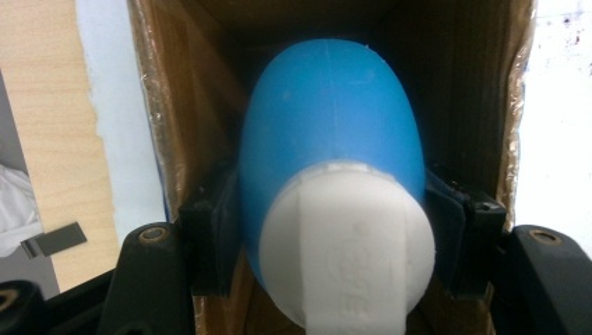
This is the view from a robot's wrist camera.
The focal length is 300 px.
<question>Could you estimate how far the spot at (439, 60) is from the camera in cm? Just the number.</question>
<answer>11.6</answer>
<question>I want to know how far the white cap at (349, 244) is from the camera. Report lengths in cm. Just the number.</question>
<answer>5.5</answer>
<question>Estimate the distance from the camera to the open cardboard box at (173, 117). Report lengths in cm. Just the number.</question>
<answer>8.7</answer>
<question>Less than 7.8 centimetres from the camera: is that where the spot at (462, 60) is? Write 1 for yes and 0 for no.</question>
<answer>0</answer>
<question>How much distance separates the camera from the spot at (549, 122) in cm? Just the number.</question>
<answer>24.1</answer>
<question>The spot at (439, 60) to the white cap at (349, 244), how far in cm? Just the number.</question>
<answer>9.4</answer>
